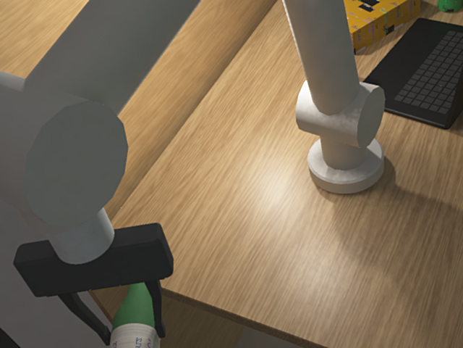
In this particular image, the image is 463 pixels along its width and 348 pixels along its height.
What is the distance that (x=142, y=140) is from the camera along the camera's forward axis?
1220mm

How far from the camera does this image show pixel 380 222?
100.3 centimetres

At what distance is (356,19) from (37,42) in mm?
741

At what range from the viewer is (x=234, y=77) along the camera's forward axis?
1387 mm

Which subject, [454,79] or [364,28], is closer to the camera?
[454,79]

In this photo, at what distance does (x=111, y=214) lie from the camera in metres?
1.180

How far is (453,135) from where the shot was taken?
110.6cm

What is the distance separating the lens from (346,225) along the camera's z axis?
3.328 ft

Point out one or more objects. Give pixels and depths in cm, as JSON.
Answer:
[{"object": "laptop", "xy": [424, 74], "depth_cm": 122.6}]

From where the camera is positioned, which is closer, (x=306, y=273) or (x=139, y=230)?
(x=139, y=230)

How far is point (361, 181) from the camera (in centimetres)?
103.9

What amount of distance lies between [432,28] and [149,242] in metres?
1.018

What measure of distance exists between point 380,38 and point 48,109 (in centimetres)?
108.0

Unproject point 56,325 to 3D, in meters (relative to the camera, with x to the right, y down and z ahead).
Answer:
(-0.639, 0.554, 2.096)

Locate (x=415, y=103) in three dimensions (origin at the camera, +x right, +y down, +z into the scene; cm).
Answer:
(37.6, -14.4, 117.1)

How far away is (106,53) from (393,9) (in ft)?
3.309

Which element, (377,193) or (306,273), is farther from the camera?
(377,193)

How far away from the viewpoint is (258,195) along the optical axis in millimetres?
1109
